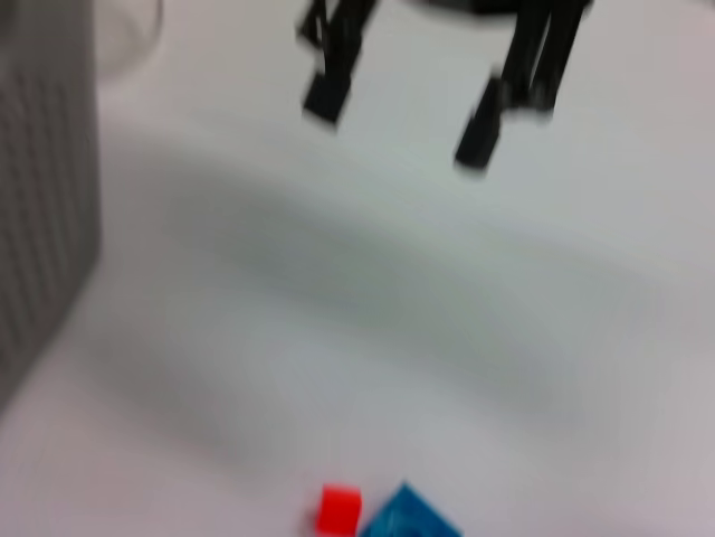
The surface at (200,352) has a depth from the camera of 12 inches.
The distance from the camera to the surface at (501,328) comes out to 13 inches.
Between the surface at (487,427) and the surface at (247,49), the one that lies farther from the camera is the surface at (247,49).
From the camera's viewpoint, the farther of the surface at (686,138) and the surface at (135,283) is the surface at (686,138).
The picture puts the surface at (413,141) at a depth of 16 inches.
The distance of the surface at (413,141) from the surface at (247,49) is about 5 inches.
